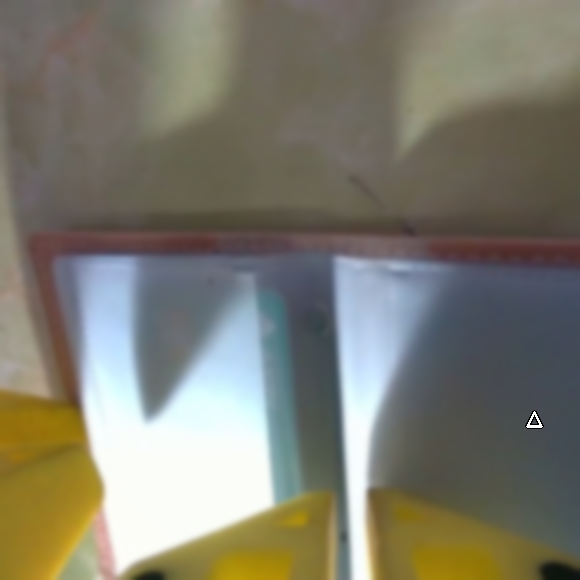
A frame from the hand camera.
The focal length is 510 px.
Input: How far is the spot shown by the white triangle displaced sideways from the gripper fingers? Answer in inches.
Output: 1.2 inches to the right.
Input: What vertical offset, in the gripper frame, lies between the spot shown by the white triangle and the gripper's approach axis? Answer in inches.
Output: 0.9 inches up.
